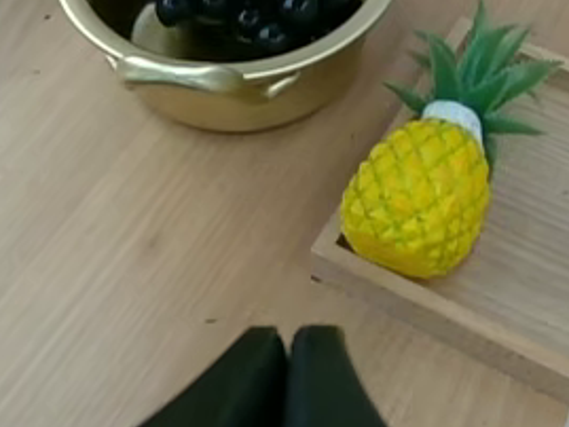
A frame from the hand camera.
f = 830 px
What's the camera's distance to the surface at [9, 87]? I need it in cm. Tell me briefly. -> The estimated depth of the surface at [9, 87] from the camera is 44.8cm.
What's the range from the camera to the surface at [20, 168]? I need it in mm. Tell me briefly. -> The distance between the lens and the surface at [20, 168] is 422mm.
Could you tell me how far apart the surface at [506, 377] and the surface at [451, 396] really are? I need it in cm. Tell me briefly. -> The surface at [506, 377] and the surface at [451, 396] sit about 2.5cm from each other.
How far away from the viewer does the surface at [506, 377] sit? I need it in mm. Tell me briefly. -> The camera sees the surface at [506, 377] at a depth of 351mm.
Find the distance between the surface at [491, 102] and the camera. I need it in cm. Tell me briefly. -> In camera coordinates, the surface at [491, 102] has a depth of 35.0cm.
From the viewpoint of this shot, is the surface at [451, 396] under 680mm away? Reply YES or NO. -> YES.
